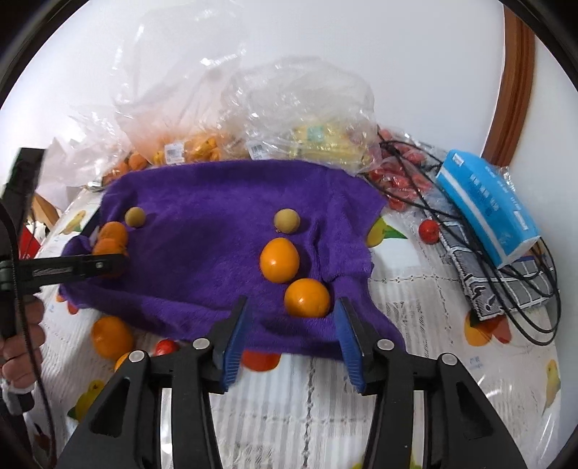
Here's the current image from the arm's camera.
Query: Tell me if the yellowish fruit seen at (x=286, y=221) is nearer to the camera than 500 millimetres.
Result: Yes.
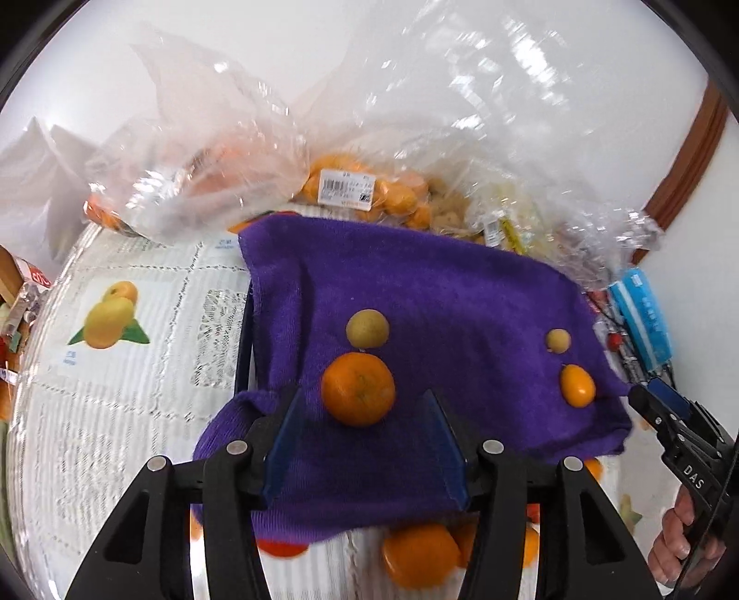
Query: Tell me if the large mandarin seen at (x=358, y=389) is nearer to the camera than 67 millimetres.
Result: No.
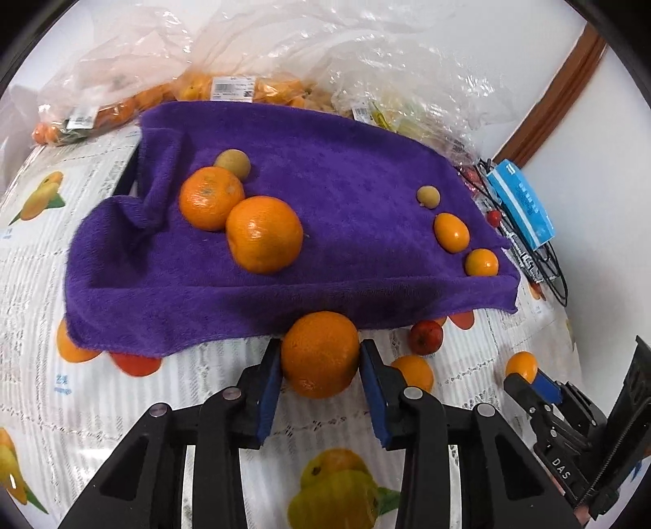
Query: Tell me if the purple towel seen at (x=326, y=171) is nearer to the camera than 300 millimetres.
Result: Yes.
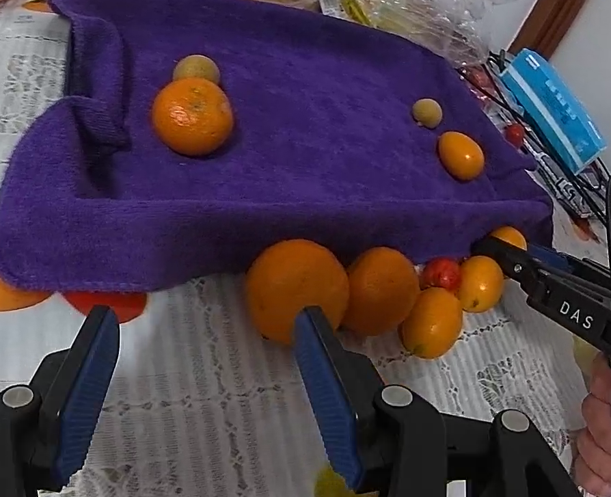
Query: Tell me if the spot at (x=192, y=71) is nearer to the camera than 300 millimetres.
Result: Yes.
